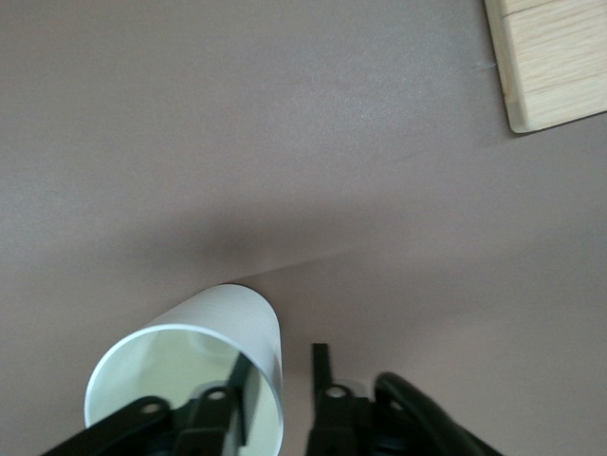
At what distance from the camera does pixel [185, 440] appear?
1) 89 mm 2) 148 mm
1
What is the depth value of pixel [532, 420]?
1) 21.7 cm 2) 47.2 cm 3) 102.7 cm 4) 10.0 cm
1
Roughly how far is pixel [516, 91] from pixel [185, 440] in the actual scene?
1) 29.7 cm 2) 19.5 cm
2
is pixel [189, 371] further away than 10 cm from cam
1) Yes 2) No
1
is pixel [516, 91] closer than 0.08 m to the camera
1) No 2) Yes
1
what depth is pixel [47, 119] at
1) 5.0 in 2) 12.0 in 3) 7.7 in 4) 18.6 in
3
